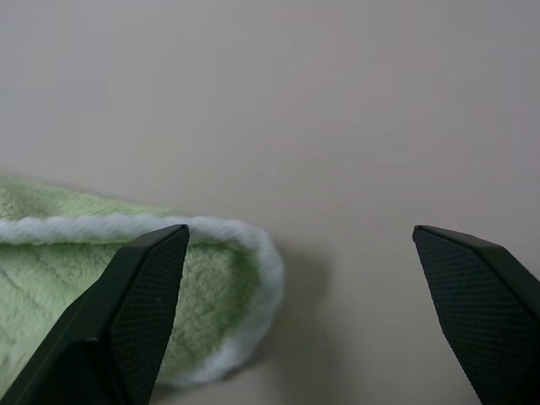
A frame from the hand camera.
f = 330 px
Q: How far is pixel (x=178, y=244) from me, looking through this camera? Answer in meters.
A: Estimated at 0.092 meters.
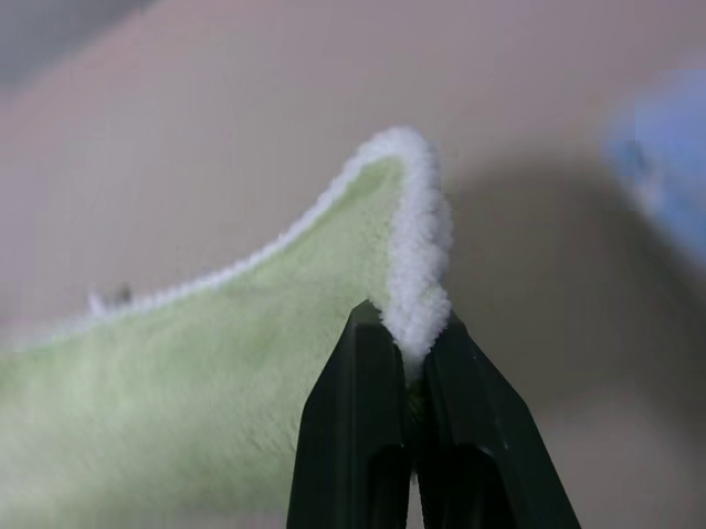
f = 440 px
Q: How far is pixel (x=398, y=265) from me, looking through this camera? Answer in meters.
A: Estimated at 0.086 meters.
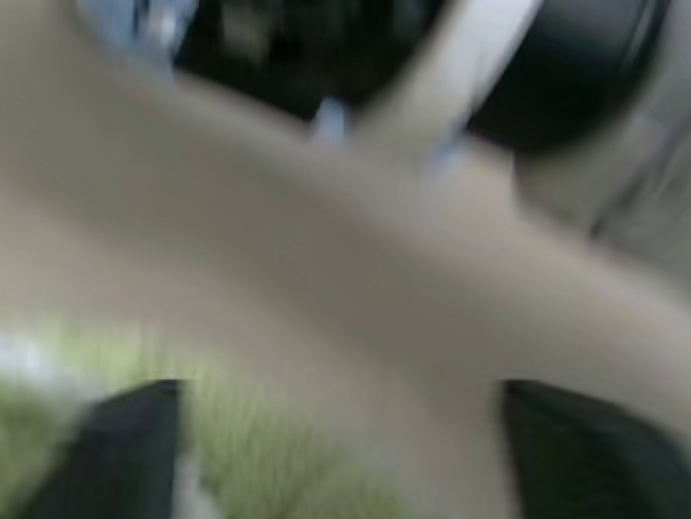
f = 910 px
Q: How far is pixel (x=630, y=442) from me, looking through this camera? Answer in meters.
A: Estimated at 0.081 meters.
